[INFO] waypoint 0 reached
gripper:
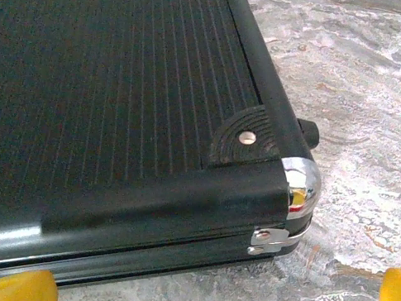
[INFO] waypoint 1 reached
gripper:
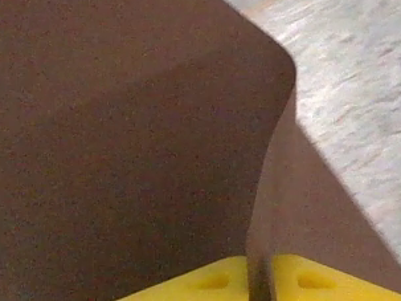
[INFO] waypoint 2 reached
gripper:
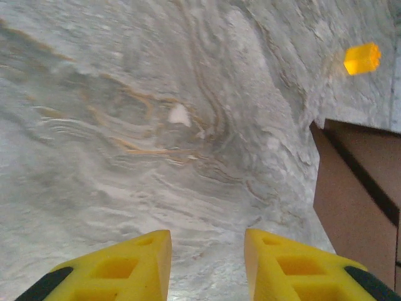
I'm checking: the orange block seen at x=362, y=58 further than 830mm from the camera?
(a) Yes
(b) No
b
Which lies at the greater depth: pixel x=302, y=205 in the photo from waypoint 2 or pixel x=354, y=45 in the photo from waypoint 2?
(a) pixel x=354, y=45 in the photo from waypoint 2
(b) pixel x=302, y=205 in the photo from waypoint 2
a
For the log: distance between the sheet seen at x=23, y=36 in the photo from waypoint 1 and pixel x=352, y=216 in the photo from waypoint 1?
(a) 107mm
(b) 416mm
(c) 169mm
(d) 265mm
a
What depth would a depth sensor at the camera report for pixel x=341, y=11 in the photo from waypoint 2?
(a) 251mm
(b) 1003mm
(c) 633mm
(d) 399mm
d
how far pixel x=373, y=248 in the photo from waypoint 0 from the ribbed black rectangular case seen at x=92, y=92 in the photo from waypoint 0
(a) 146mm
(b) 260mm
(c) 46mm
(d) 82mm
a
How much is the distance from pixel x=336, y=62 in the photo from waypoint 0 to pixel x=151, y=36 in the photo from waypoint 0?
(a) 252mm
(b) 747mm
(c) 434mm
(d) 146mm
d
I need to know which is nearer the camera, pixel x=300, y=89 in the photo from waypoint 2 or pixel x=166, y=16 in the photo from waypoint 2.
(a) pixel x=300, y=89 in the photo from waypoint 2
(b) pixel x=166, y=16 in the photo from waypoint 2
b
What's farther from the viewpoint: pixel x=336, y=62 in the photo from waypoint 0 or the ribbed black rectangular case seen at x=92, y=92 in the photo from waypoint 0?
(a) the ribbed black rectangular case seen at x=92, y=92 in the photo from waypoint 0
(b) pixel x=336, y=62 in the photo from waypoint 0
b
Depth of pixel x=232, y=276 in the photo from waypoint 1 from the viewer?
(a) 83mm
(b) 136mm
a
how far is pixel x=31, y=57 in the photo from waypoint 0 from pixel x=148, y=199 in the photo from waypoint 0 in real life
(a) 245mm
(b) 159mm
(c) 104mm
c
